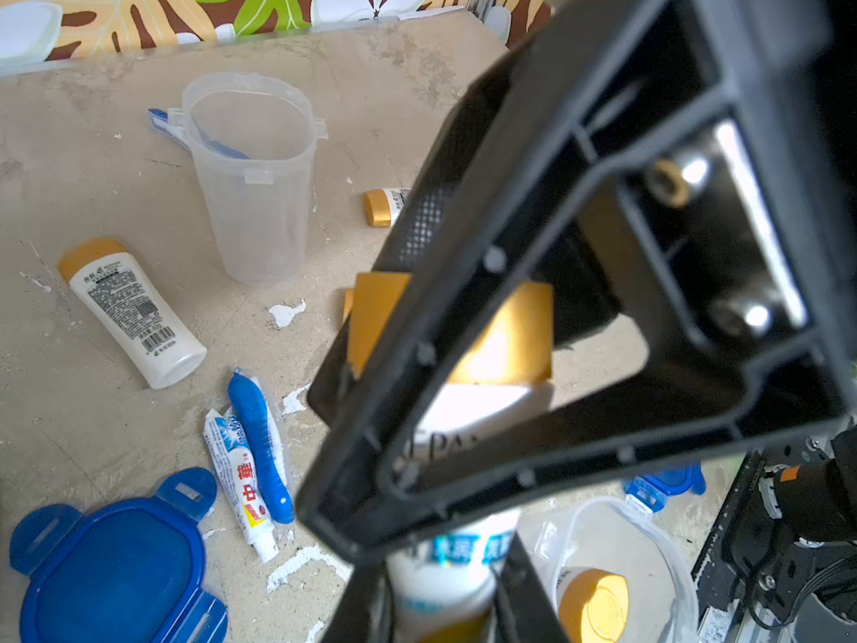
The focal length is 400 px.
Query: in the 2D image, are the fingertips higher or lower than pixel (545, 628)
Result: Higher.
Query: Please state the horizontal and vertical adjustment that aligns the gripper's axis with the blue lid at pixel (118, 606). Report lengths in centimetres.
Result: 18.4 centimetres to the left, then 16.1 centimetres down.
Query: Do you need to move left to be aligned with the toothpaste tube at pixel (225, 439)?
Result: Yes.
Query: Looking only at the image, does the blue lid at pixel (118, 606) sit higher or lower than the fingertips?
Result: Lower.
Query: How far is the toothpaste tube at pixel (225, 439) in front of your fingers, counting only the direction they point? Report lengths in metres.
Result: 0.146 metres.
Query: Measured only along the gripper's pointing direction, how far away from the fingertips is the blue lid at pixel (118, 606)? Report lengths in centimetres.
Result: 6.9 centimetres.
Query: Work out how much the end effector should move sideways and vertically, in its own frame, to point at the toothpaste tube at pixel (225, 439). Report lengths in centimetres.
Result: 14.8 centimetres to the left, then 11.7 centimetres down.
